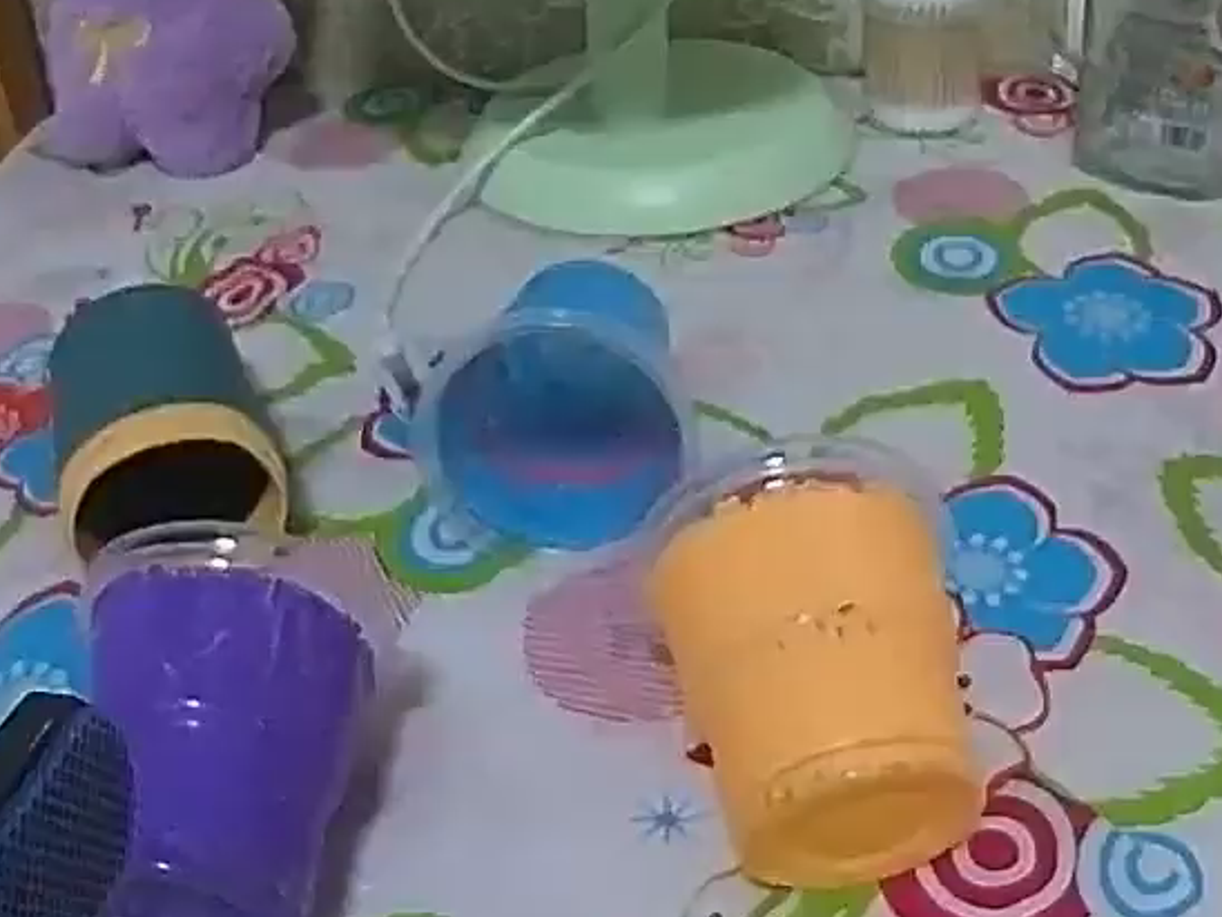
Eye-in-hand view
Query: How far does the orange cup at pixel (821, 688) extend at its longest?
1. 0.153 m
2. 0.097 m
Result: 2. 0.097 m
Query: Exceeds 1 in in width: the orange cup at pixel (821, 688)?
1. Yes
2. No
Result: 1. Yes
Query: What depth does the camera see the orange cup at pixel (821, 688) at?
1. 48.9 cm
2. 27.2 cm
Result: 2. 27.2 cm
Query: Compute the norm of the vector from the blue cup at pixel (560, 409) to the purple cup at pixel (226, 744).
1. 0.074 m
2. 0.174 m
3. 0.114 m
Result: 2. 0.174 m
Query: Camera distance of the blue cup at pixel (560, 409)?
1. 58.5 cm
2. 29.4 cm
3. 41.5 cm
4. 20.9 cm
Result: 3. 41.5 cm
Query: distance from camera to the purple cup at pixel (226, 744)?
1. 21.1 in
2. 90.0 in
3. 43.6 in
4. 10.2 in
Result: 4. 10.2 in
